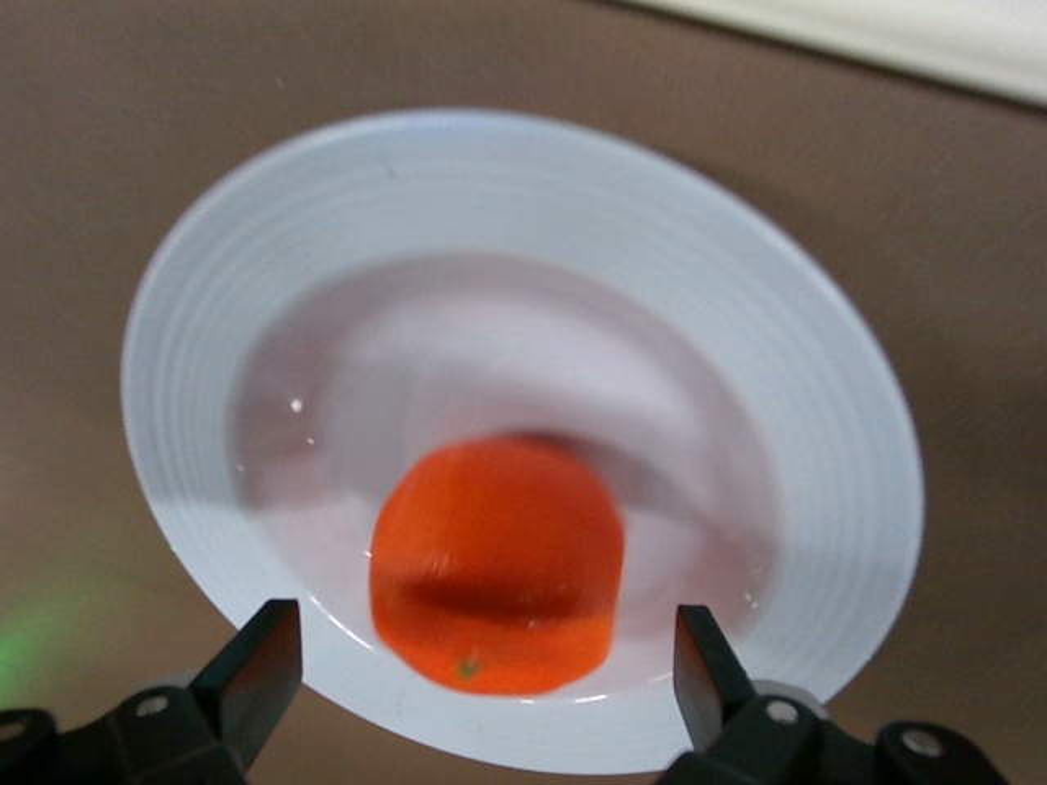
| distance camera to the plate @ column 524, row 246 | 140 mm. |
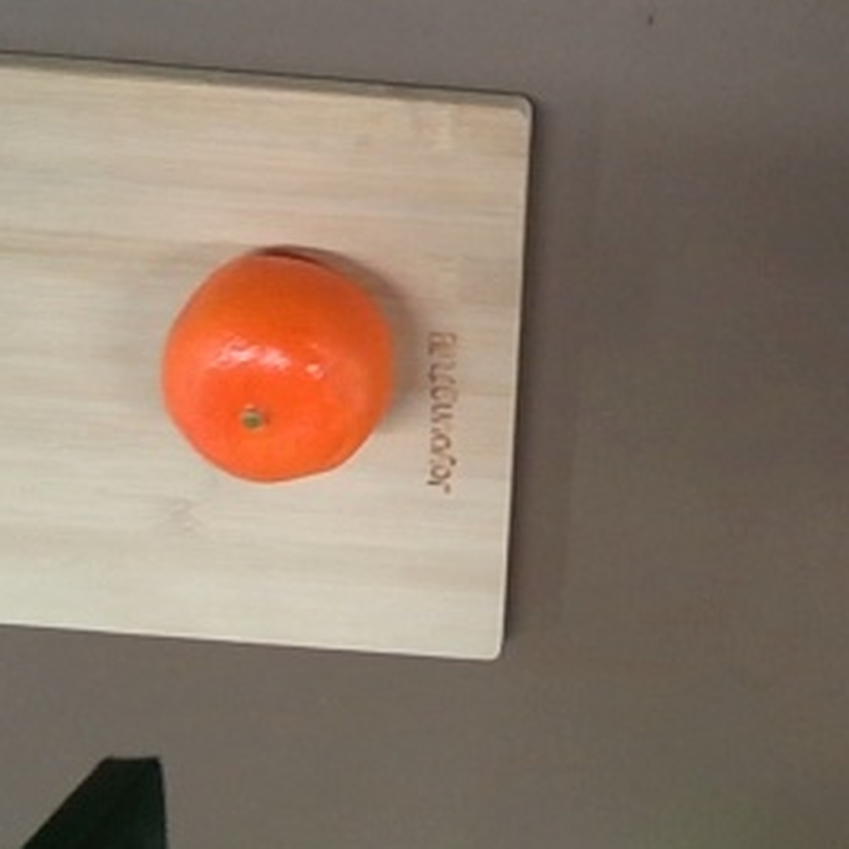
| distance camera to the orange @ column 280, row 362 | 385 mm. |
